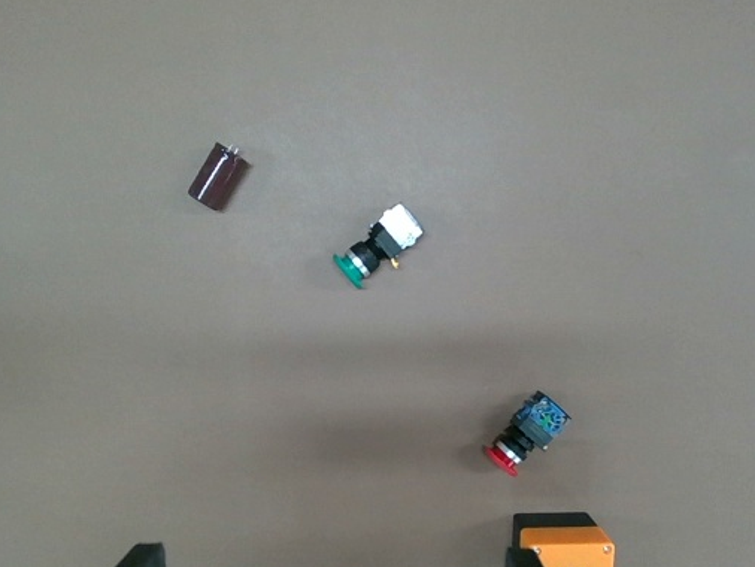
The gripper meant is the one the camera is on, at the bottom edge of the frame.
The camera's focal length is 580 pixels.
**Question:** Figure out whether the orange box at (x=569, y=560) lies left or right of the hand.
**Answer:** Right, no doubt.

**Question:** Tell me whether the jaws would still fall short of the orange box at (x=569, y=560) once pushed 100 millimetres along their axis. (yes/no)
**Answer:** Yes.

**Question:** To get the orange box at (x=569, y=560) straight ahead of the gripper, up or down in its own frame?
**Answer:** You'd move down.

